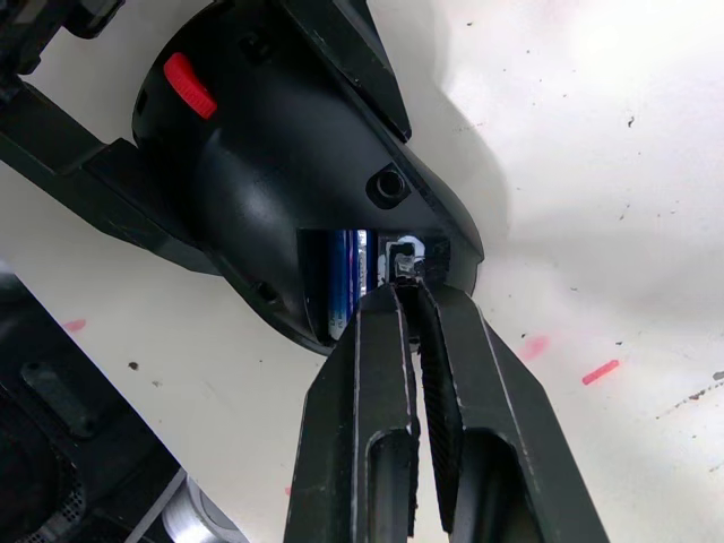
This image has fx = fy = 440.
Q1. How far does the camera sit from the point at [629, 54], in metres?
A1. 0.118

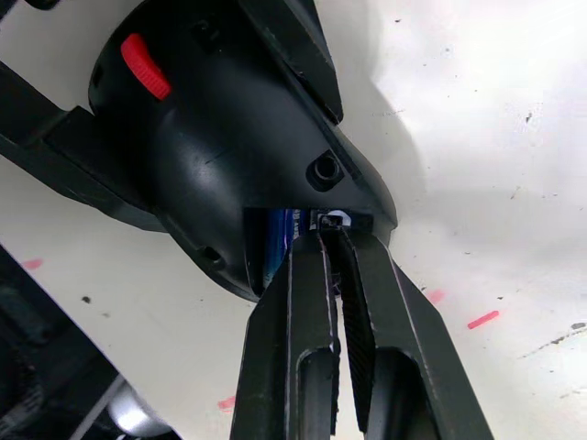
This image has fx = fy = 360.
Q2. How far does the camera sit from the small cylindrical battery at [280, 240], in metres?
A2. 0.106

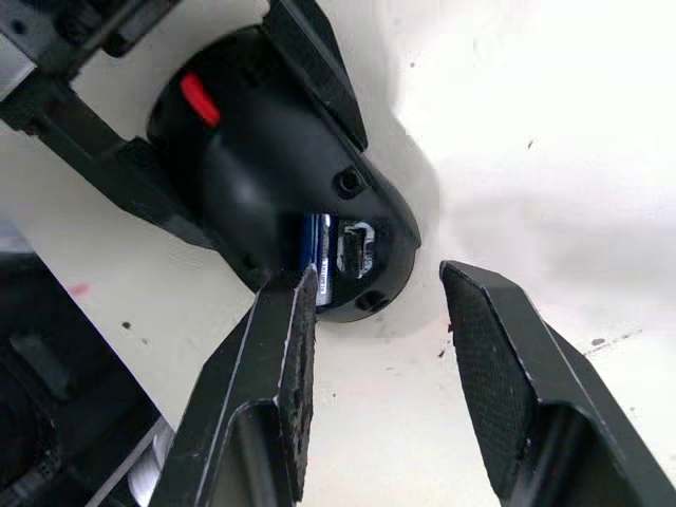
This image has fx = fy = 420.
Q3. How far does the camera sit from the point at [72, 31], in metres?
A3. 0.104

